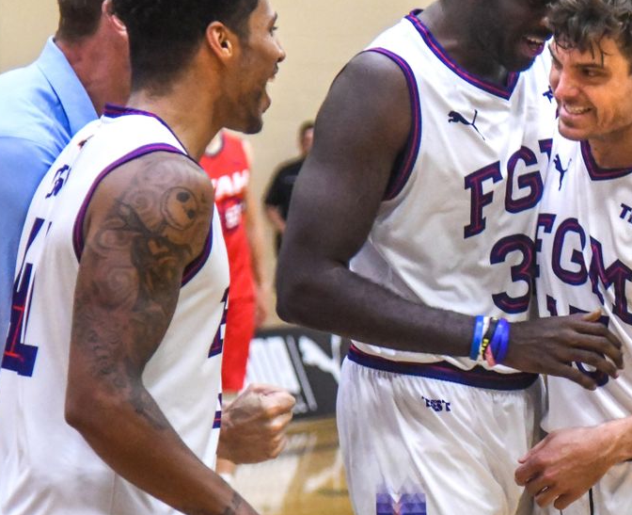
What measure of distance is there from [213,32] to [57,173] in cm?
35

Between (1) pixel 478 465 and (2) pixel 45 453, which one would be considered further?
(1) pixel 478 465

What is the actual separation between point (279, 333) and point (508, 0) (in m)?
16.3

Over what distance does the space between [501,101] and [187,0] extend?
5.87 feet

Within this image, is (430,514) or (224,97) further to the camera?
(430,514)

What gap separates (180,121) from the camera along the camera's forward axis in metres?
5.48

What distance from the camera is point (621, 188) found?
682 cm

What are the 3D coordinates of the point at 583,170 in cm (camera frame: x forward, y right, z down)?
(703, 57, -18)

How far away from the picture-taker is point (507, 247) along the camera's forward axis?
713 cm

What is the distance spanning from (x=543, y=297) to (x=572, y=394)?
0.29 meters

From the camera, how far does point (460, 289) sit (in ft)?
23.1

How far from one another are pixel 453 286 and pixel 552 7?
688 mm

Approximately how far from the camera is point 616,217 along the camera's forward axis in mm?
6799

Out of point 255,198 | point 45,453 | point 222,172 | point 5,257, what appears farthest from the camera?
point 255,198

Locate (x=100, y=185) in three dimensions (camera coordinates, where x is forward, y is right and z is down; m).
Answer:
(5.10, -0.33, -0.11)

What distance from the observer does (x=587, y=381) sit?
21.4ft

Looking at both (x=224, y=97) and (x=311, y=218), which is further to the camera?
(x=311, y=218)

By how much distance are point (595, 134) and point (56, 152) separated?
111cm

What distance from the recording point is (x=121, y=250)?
4980 mm

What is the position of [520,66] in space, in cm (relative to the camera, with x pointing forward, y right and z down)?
(720, 45, -42)

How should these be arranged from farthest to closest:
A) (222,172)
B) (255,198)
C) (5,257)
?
(255,198) > (222,172) > (5,257)

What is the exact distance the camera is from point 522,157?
719 centimetres

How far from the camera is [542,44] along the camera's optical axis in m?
7.15
